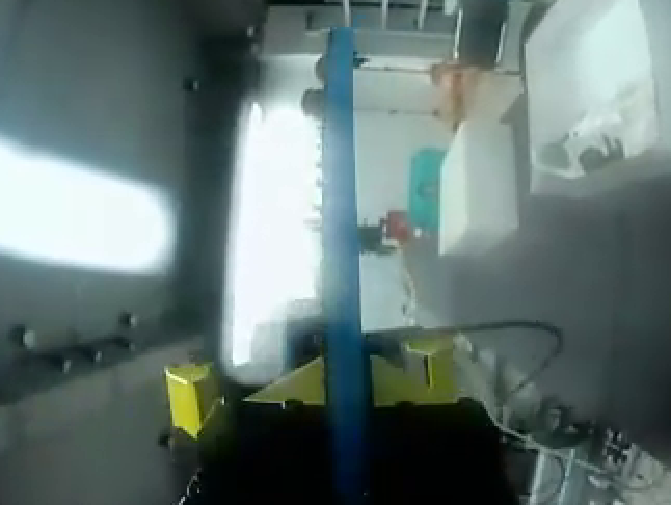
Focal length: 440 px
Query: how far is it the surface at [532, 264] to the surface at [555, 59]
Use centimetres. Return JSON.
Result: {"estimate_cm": 48.4}
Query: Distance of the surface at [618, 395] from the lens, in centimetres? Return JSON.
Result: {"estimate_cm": 52.5}
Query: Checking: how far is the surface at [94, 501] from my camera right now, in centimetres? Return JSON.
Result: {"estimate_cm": 282.6}
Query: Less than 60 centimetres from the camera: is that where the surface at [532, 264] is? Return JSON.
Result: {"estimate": false}
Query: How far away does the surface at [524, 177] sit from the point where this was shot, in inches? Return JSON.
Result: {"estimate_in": 39.1}
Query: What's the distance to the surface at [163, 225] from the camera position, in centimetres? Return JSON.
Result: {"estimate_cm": 414.5}
